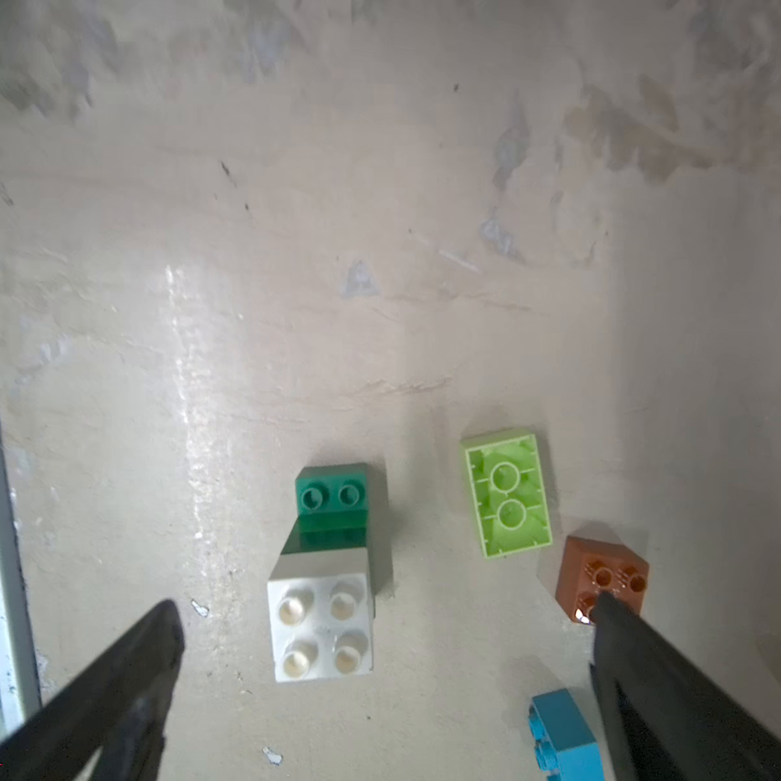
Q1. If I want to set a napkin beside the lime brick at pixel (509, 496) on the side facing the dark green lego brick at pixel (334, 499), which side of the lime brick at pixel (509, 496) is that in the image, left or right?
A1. left

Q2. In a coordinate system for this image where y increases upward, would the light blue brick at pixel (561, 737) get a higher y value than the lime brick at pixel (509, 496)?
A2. no

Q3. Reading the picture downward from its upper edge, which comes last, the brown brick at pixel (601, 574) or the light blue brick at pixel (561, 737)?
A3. the light blue brick

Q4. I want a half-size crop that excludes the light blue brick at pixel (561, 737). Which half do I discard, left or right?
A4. right

